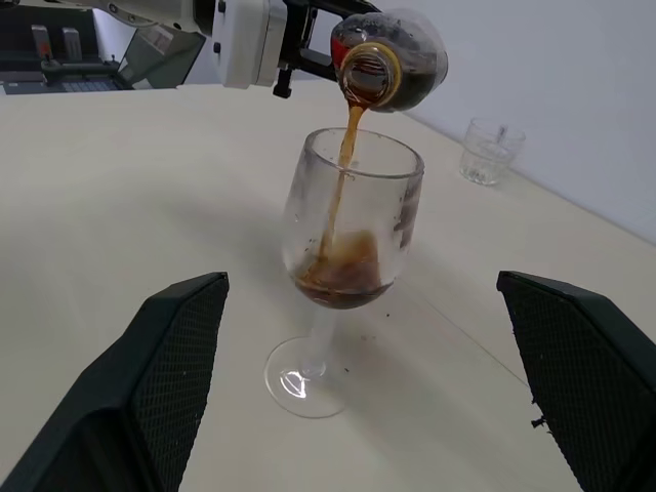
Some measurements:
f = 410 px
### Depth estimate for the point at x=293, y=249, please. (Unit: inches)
About 8.4 inches

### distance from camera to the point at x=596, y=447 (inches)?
About 2.7 inches

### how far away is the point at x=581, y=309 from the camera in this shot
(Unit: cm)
About 7.3 centimeters

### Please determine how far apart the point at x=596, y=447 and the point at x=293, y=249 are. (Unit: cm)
About 16.1 centimeters

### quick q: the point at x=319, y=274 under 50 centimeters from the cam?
Yes

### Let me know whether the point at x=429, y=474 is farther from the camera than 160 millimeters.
Yes

